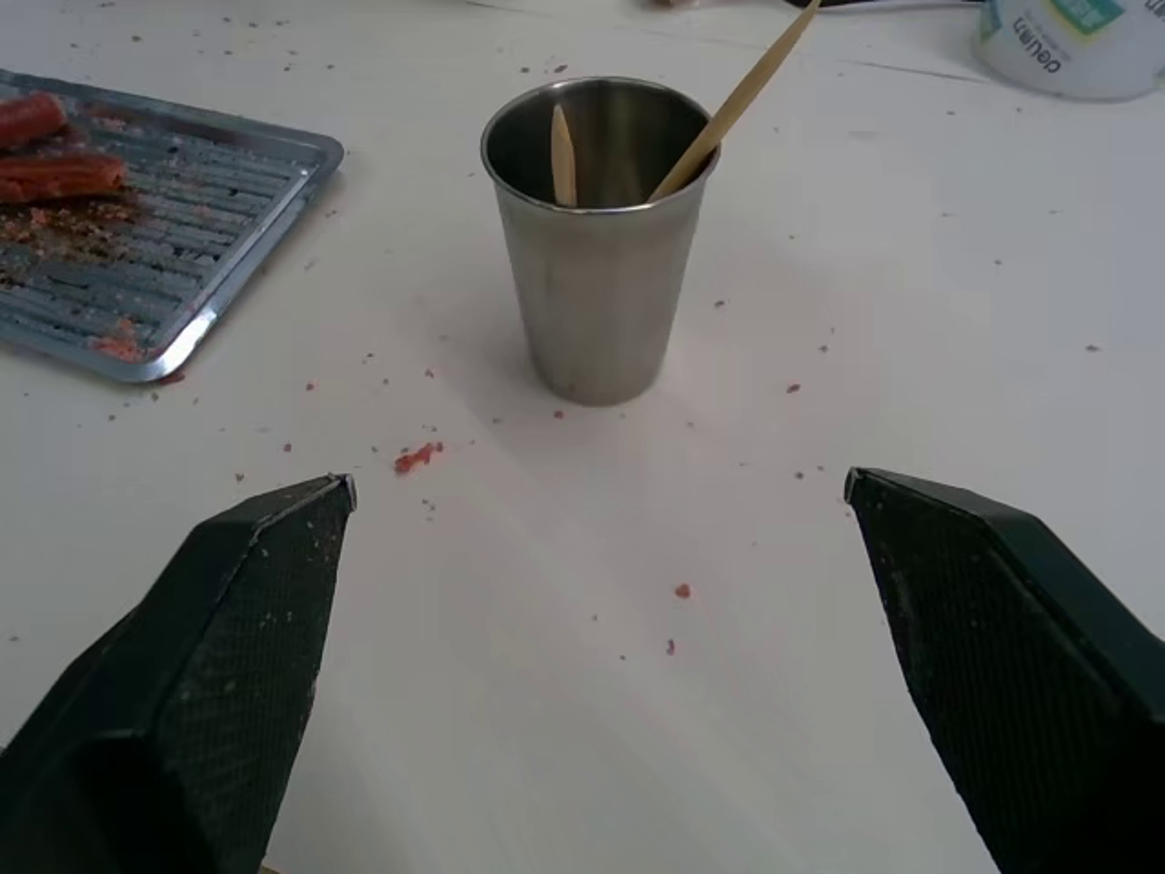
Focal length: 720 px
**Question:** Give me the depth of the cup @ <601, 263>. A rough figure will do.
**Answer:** 21 cm

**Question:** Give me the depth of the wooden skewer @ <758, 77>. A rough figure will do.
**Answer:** 20 cm

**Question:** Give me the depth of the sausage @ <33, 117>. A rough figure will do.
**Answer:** 34 cm

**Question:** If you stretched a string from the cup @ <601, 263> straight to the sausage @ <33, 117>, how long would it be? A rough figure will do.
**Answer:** 32 cm

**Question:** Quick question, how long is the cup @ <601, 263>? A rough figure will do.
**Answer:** 10 cm

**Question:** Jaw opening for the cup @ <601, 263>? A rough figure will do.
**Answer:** 6 cm

